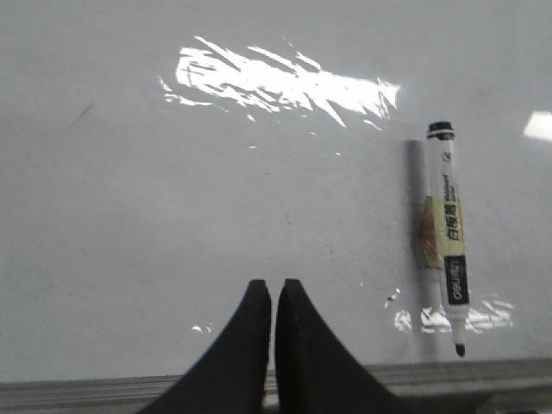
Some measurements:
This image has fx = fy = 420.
Input: In a straight line, how far is the marker from the fingertips?
Output: 16.3 cm.
